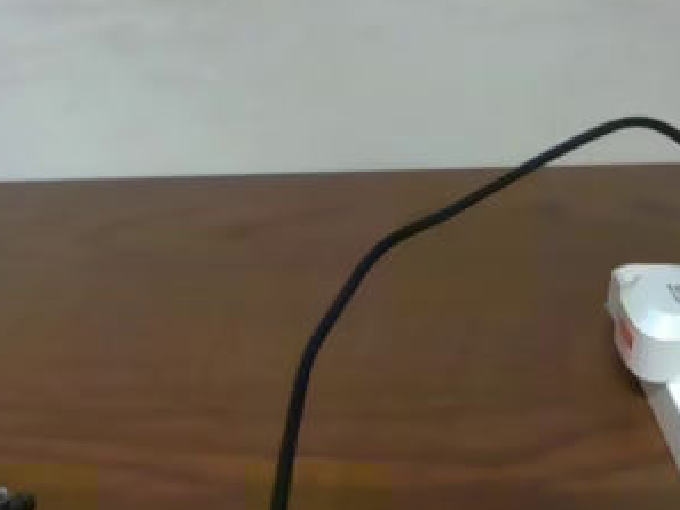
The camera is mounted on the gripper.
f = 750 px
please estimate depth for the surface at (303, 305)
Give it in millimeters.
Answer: about 455 millimeters
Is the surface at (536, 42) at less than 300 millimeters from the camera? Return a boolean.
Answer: false
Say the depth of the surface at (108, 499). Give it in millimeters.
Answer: about 329 millimeters
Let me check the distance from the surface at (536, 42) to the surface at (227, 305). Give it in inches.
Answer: about 12.4 inches
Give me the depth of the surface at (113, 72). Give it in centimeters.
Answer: about 60.9 centimeters
